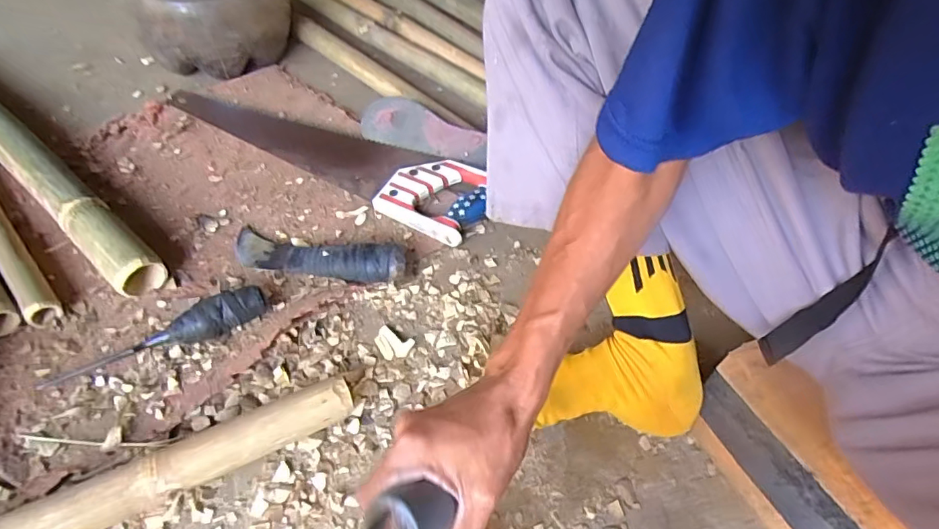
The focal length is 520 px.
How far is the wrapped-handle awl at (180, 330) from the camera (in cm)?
50.4
